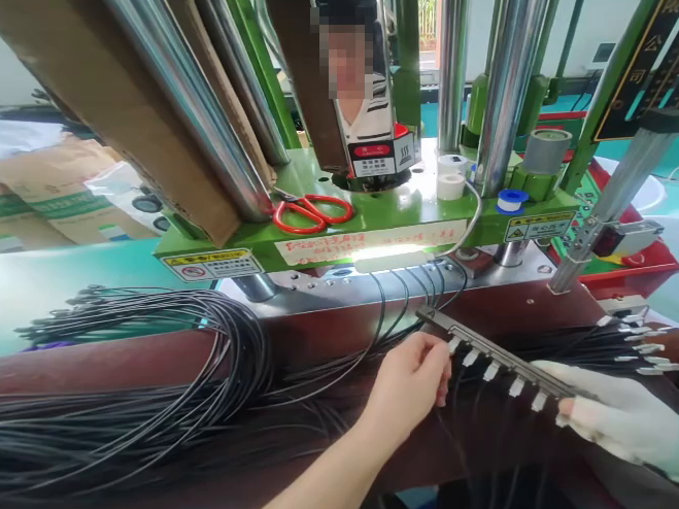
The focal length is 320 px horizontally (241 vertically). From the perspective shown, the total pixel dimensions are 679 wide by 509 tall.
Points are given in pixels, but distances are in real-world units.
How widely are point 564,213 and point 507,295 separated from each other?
16.2 cm

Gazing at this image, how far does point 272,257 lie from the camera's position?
1.202 feet

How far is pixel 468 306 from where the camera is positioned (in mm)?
396

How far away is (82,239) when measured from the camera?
173.9cm

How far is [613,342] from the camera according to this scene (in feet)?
1.036

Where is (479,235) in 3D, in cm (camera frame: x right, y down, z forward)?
(15.7, -2.8, 34.1)

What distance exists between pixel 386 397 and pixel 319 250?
0.614 feet

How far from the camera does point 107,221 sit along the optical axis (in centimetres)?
163.8

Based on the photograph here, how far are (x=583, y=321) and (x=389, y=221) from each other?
0.294 meters

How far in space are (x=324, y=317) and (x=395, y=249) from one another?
0.543 ft

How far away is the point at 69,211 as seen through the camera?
1663 mm

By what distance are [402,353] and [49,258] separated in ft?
2.420

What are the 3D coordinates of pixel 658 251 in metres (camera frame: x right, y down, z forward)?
(0.528, -0.001, 0.440)

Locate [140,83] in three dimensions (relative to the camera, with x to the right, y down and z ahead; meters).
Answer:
(-0.137, -0.160, 0.248)

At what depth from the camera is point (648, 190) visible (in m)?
0.887

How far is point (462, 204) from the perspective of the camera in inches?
13.79

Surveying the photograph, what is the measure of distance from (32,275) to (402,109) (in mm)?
777

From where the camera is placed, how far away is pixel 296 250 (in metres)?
0.356
